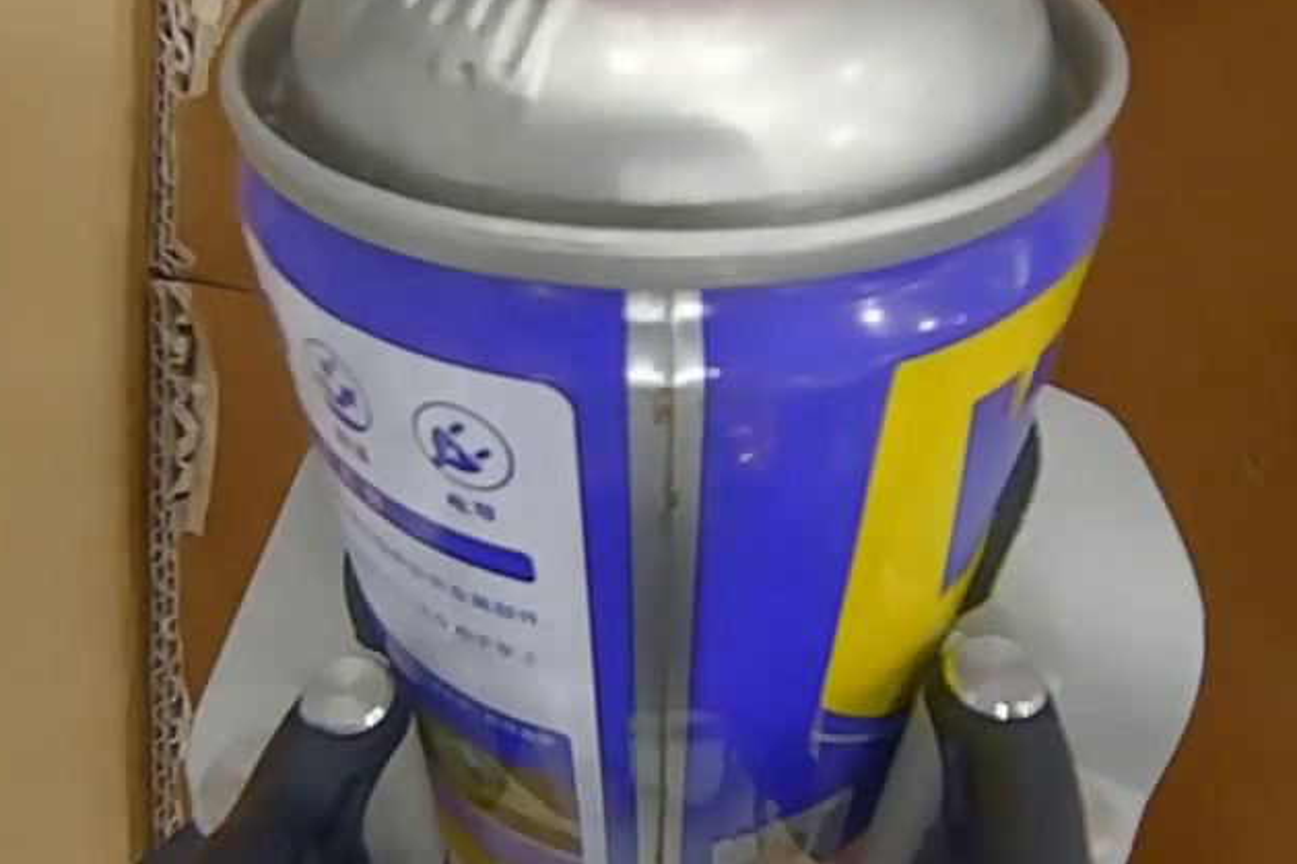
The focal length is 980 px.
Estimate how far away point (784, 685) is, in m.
0.078
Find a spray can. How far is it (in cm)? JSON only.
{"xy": [675, 194], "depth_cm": 5.5}
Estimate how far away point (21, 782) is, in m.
0.163
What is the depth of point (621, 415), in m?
0.059
